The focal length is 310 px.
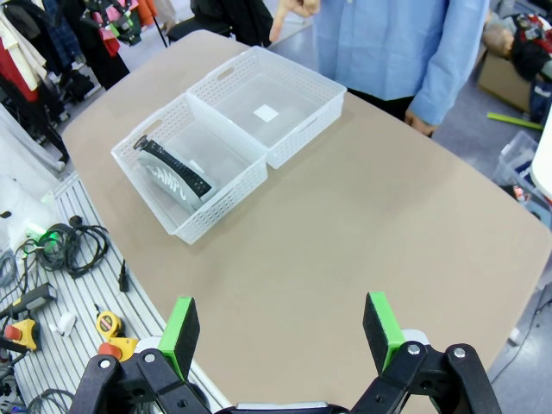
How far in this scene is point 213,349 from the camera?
456 mm

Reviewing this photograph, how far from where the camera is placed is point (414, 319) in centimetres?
42.6

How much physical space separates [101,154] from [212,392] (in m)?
0.630

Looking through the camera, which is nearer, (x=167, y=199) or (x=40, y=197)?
(x=167, y=199)

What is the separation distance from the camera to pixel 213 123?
0.643 meters

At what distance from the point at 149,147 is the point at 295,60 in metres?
2.020

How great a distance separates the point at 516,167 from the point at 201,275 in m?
1.826

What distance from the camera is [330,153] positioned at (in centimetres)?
59.5

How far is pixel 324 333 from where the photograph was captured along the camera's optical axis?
0.442 meters

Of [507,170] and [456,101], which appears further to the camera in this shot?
[456,101]

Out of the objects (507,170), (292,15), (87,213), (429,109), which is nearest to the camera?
(429,109)

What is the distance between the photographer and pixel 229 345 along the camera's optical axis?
455mm

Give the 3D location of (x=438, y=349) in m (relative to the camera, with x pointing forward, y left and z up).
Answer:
(0.396, -0.243, -0.204)

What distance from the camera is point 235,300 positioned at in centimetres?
49.0

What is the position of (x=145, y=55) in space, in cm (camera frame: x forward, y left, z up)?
(256.2, 125.7, 151.0)

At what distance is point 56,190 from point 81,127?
262 millimetres

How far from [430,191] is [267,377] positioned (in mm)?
418

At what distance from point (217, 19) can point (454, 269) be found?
237.4 cm

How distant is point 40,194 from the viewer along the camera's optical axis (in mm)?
1638

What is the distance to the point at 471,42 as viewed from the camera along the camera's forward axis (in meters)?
0.455

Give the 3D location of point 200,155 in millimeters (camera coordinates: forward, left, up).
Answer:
(650, 162, 123)

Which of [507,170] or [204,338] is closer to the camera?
[204,338]

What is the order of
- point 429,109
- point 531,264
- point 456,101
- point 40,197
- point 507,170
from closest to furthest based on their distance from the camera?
point 531,264 → point 429,109 → point 507,170 → point 40,197 → point 456,101
